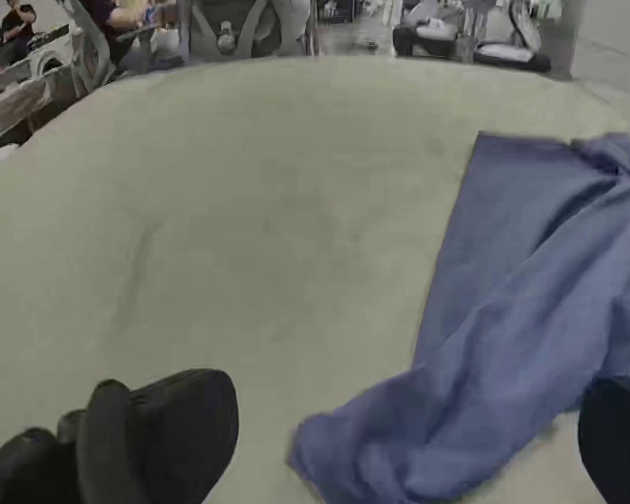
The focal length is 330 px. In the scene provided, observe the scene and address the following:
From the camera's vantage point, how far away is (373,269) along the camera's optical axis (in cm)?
23.2

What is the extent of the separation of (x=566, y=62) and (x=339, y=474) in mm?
3601

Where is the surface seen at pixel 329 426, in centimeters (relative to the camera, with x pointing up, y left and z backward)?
(-8.7, -0.3, -15.3)

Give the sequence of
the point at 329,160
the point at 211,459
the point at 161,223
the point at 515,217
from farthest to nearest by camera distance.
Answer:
the point at 329,160 > the point at 161,223 > the point at 515,217 > the point at 211,459

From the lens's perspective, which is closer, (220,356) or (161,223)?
(220,356)

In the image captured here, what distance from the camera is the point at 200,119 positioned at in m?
0.505

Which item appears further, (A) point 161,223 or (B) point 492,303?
(A) point 161,223

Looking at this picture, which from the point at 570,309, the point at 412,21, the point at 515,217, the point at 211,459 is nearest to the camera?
the point at 211,459

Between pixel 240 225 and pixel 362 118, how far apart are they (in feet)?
0.890

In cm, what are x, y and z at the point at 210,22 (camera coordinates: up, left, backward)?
(81.0, 44.5, -100.6)

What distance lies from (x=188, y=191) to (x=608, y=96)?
111.3 centimetres

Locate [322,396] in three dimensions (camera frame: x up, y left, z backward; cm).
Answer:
(-7.7, -0.1, -16.9)

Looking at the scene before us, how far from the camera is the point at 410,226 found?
26.2 cm

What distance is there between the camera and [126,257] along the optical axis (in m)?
0.268

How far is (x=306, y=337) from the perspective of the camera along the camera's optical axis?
0.197m

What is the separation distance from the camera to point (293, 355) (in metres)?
0.189

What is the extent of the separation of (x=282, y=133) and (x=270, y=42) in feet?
3.066

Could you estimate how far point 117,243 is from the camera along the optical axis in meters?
0.284

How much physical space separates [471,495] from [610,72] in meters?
3.656

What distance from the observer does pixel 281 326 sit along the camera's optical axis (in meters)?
0.205

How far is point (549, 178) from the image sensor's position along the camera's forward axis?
28.2cm

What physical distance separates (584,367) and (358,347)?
5.24 inches

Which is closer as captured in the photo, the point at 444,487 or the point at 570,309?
the point at 444,487
